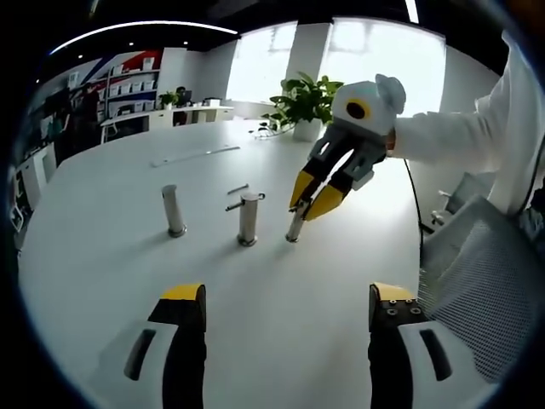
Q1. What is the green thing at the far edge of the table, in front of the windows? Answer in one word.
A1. Plant

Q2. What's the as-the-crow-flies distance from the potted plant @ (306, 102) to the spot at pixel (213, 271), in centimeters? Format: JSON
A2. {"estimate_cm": 80.1}

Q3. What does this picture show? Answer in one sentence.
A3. A white robotic gripper with yellow fingertips is holding a small metal cylinder on a white table, with other metal parts nearby.

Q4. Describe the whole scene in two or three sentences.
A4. A wide-angle view looks across a white table in a bright room, with black and yellow gripper fingers in the foreground. Metal cylinders and thin rods are on the table, and another gripper with yellow tips reaches in from the right to hold one of the cylinders. Behind the table are a leafy plant, bright windows and shelves, and a grey mesh chair is on the right.

